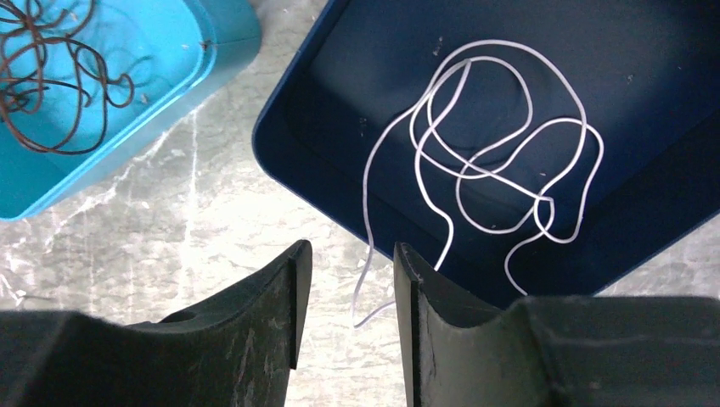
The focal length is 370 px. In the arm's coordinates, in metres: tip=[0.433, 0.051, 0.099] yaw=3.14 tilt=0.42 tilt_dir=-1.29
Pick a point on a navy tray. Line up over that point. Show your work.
Navy tray: pixel (633, 50)
Spot straight below the gripper: (376, 168)
Error right in the image ≈ 0.129 m
Error up in the image ≈ 0.069 m
Image right, in the arm's axes = (cos(yaw), sin(yaw)) = (cos(3.14), sin(3.14)) = (-1.000, 0.002)
Image up, in the arm's axes = (-sin(yaw), cos(yaw)) = (-0.002, -1.000)
Move = error right × image right + error up × image up = 0.129 × (-1.000, 0.002) + 0.069 × (-0.002, -1.000) = (-0.129, -0.069) m
Goal = tip + move = (0.433, 0.051) + (-0.129, -0.069) = (0.304, -0.018) m
Distance to move = √((-0.129)² + (-0.069)²) = 0.146 m
Lined up before the move (within 0.02 m)? 0.146 ≥ 0.02, so no
